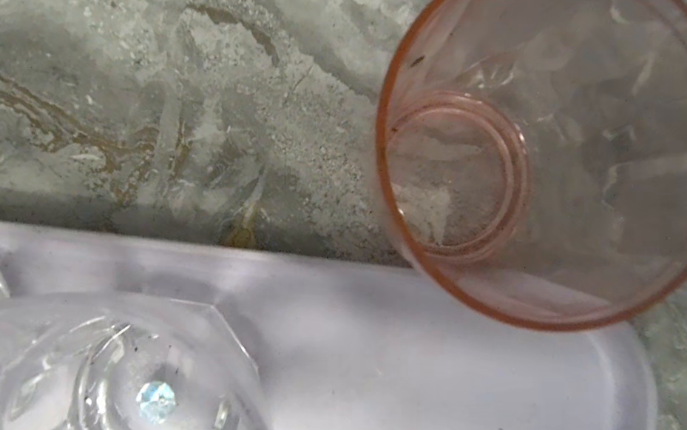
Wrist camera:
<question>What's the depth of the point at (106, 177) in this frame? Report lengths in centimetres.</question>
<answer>17.3 cm</answer>
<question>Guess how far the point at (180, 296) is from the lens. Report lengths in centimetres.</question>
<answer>17.1 cm</answer>
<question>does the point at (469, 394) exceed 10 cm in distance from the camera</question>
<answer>yes</answer>
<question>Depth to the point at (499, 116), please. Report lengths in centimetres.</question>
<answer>18.4 cm</answer>
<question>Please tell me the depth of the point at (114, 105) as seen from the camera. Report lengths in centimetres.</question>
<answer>17.4 cm</answer>
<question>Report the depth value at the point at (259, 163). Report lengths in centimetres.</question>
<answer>17.9 cm</answer>
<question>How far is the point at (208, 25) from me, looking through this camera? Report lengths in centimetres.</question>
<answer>17.9 cm</answer>
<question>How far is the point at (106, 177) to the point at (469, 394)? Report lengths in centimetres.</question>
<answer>14.9 cm</answer>
